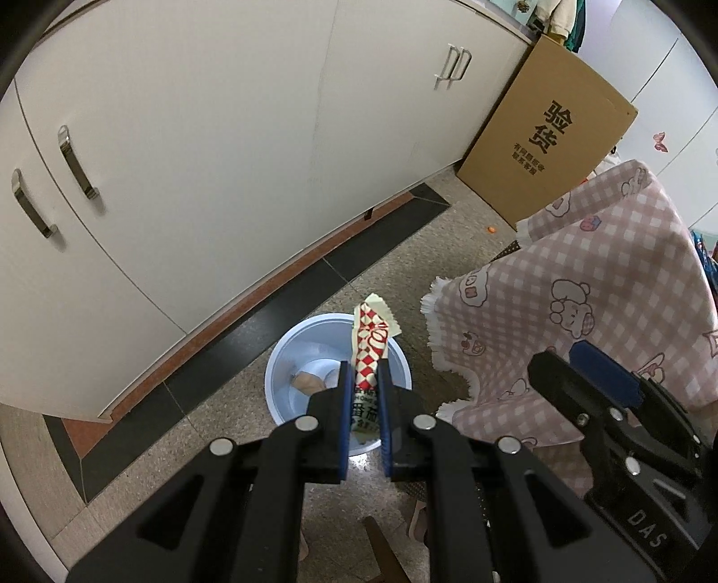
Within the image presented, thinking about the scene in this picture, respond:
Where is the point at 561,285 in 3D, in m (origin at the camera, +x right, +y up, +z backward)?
(0.217, 0.016, -0.241)

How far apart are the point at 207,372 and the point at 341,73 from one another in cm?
71.5

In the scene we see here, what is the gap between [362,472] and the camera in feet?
1.957

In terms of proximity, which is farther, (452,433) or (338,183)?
(338,183)

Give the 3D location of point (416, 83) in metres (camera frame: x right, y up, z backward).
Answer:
(0.120, 0.462, -0.448)

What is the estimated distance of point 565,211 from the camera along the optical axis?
0.325 meters

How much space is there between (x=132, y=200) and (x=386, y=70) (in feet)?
1.487

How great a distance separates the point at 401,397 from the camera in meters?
0.093

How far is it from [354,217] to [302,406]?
55.4 centimetres

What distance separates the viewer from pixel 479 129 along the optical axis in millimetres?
927

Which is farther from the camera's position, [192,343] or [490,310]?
[192,343]

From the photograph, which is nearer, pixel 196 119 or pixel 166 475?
pixel 196 119

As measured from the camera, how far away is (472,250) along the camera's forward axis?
0.977 metres

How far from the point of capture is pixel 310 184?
1.706 feet

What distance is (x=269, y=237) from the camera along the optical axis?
0.563 metres

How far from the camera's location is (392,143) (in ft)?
1.990

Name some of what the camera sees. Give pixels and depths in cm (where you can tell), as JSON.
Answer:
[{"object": "pink checked cloth", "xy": [584, 314], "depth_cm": 23.5}, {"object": "bin", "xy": [292, 359]}, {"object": "brown cardboard box", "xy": [548, 135], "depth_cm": 71.9}, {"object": "red-and-white checked snack wrapper", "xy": [370, 345], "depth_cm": 12.5}]
